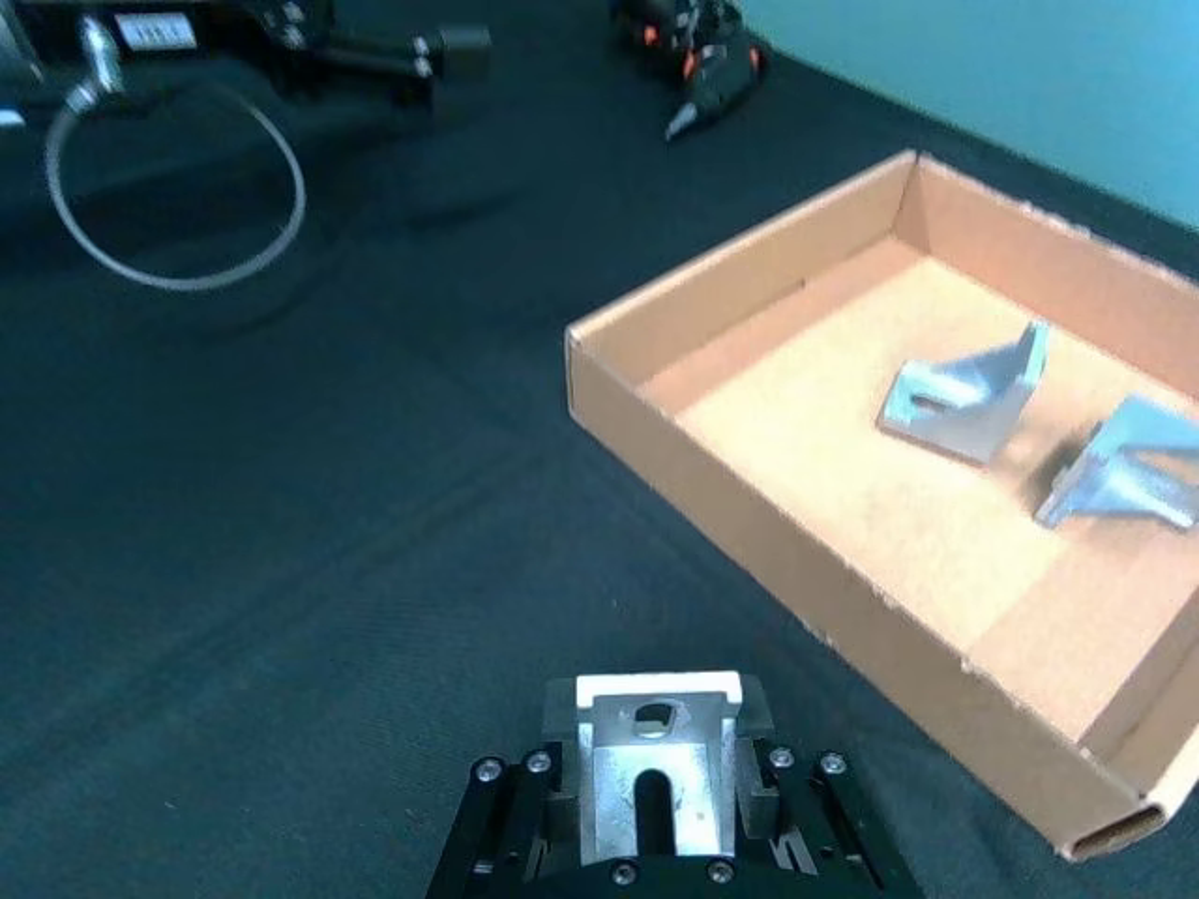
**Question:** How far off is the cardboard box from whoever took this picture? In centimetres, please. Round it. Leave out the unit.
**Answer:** 29

